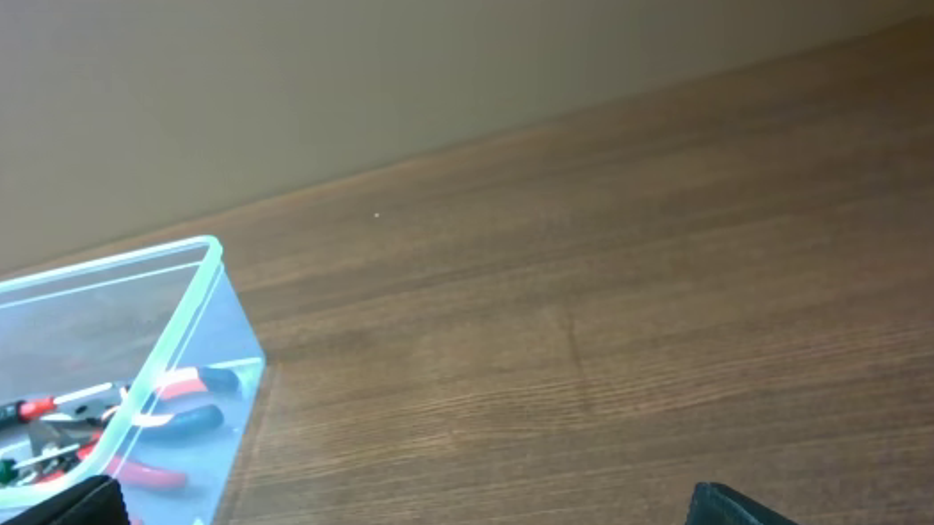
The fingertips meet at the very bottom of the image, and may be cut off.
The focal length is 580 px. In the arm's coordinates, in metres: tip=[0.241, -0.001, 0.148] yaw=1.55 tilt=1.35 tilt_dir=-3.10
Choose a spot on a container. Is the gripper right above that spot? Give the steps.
Container: pixel (125, 317)
Spot straight below the gripper: below the image
Gap right in the image ≈ -0.235 m
Gap up in the image ≈ 0.252 m
Image right, in the arm's axes = (cos(yaw), sin(yaw)) = (cos(1.55), sin(1.55)) = (0.021, 1.000)
Image up, in the arm's axes = (-sin(yaw), cos(yaw)) = (-1.000, 0.021)
Move = gap right * image right + gap up * image up = -0.235 * (0.021, 1.000) + 0.252 * (-1.000, 0.021) = (-0.257, -0.230) m
Target = tip + move = (0.241, -0.001) + (-0.257, -0.230) = (-0.016, -0.231) m
Distance to move = sqrt((-0.257)^2 + (-0.230)^2) = 0.345 m
Lined up (within 0.02 m)? 0.345 >= 0.02, so no
